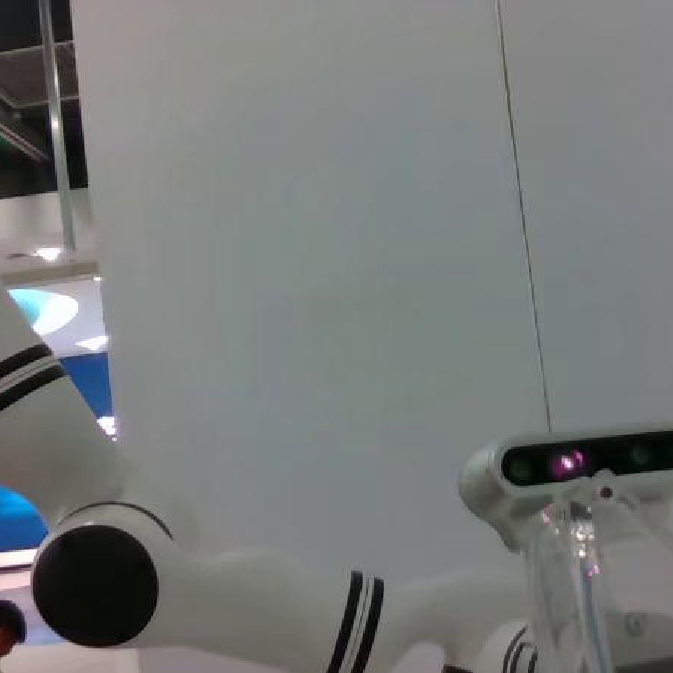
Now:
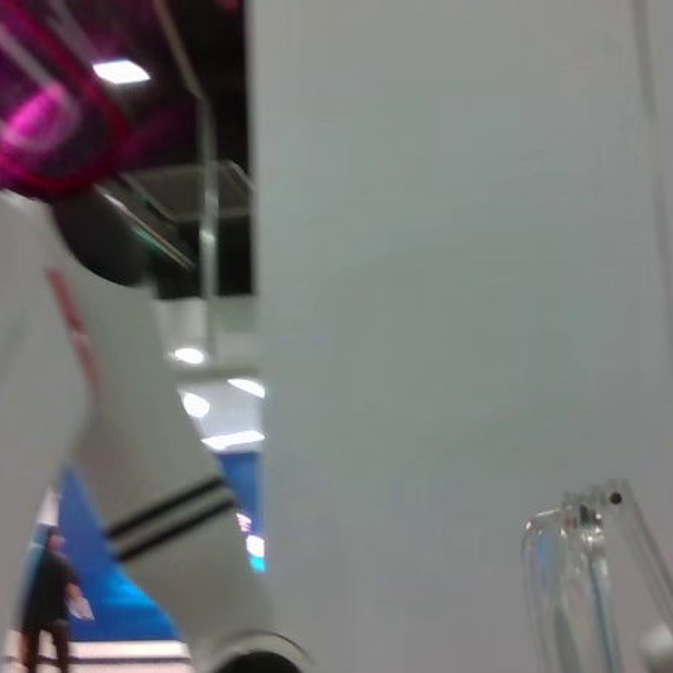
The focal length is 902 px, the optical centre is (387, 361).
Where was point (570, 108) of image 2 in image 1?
out of view
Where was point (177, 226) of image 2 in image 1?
[21, 114]
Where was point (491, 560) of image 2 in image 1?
[348, 422]
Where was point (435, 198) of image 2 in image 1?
[267, 52]
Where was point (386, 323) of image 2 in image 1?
[225, 191]
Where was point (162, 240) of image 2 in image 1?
[5, 128]
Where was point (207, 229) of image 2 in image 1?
[54, 116]
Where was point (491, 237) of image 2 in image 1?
[327, 92]
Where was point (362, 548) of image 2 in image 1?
[218, 423]
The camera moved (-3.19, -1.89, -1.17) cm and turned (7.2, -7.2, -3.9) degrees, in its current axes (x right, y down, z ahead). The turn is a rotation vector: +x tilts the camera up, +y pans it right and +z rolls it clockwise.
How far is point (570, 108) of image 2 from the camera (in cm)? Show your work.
Same point in image 1: out of view, so can't triangulate
Depth by eye: about 82.1 cm
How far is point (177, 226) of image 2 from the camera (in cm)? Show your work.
Same point in image 1: (21, 114)
Lens distortion: small
With the camera's turn undone = (21, 114) rotated by (-7.2, 7.2, 3.9) degrees = (168, 221)
Disparity in x = 168 - 177 = -9 px, too small to triangulate
Depth by eye: about 578.8 cm
